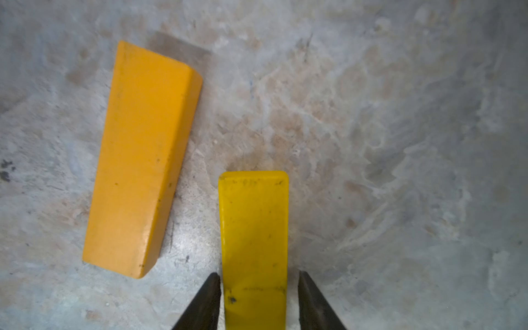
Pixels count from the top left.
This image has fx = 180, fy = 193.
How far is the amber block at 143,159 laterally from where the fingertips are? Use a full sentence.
To be in line with the amber block at 143,159, the fingertips should slide 49 mm to the left.
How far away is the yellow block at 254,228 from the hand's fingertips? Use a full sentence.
Measured at the fingertips, my distance to the yellow block at 254,228 is 33 mm.
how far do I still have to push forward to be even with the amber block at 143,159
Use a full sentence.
Depth-wise, along the approach, the amber block at 143,159 lies in front of the fingers by 10 mm.
